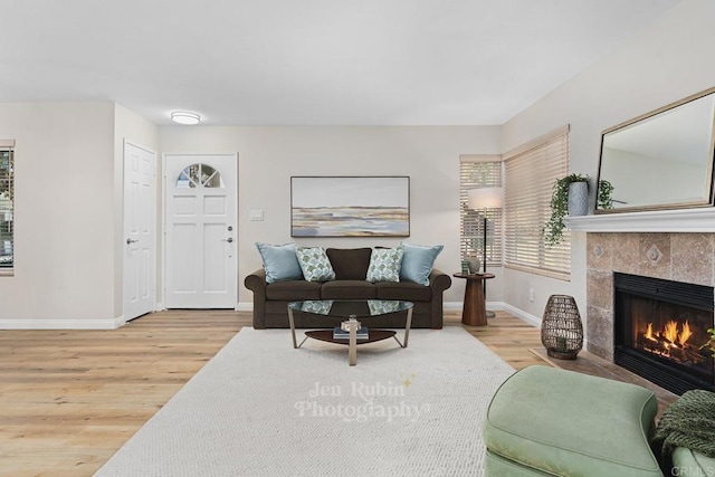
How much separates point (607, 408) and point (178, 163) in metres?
5.26

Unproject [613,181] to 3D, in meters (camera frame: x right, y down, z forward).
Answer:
(1.90, -0.42, 2.98)

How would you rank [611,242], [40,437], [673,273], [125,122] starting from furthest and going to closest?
[125,122] > [611,242] > [673,273] > [40,437]

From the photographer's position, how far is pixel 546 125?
4.07m

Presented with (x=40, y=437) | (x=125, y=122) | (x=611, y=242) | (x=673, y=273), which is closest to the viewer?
(x=40, y=437)

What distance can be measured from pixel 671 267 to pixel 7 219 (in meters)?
6.05

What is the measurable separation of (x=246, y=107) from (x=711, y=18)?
3.90m

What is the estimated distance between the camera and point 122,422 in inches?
85.0

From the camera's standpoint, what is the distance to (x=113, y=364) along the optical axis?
123 inches

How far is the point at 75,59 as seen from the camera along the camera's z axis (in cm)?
325

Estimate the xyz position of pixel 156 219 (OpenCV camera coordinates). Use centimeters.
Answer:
(-259, -25, 518)

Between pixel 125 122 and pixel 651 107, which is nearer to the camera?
pixel 651 107

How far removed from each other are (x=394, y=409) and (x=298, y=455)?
2.21 ft

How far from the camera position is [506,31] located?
2.76 metres

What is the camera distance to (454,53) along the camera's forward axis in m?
3.09

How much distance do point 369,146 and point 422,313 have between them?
2.29 m

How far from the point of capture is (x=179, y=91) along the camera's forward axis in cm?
394

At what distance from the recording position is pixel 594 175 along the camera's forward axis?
3254mm

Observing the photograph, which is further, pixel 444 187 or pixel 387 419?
pixel 444 187

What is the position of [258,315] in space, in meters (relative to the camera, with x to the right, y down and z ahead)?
(-1.03, 0.80, 4.18)

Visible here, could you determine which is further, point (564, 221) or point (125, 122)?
point (125, 122)

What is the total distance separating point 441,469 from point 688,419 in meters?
0.94

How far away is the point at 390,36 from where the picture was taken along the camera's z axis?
2.83 metres
